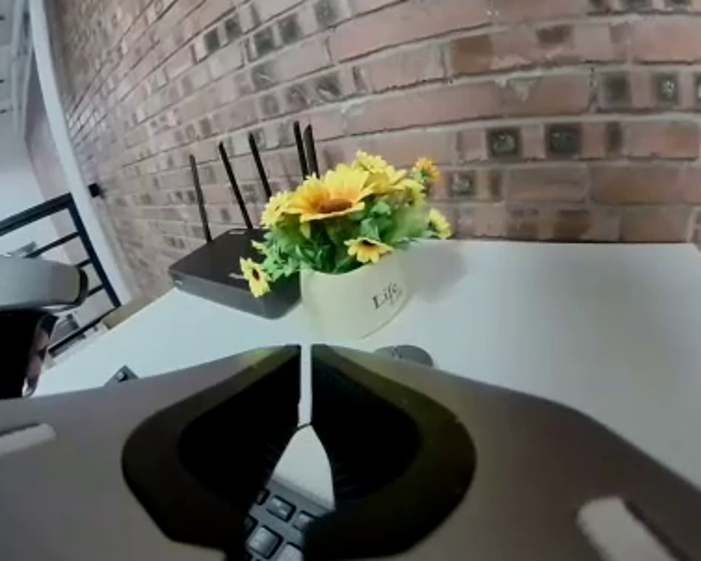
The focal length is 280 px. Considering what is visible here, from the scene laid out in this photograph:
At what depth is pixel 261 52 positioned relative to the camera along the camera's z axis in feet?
1.264

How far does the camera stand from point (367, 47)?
323mm

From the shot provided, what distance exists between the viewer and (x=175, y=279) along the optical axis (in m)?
0.431

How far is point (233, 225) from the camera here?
0.701m

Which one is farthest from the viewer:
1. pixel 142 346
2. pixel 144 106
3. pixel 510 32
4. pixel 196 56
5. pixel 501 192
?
pixel 144 106

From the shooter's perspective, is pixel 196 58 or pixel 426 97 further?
pixel 196 58

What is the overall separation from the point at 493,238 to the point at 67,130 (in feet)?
5.713

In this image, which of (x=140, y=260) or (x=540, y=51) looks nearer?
(x=540, y=51)

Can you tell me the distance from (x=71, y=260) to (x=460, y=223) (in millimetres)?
2012

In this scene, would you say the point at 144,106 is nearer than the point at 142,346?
No

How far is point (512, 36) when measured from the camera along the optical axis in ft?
0.810

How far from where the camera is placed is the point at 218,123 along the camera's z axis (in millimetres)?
526

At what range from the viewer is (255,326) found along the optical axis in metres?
0.349

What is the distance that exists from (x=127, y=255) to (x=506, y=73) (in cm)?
193.9

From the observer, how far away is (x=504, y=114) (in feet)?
1.021

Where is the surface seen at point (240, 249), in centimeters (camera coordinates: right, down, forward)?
(-18.1, -4.7, 44.1)

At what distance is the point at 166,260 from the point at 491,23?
1323 mm

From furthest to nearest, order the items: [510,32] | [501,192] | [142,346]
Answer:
[501,192], [142,346], [510,32]

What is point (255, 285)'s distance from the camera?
24.9cm

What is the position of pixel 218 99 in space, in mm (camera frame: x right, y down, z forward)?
(-289, -395, 487)

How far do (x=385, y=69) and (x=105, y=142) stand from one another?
1.322 m

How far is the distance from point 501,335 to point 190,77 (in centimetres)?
77.7

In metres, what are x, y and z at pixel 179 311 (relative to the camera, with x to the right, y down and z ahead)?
(-0.262, 0.059, 0.394)
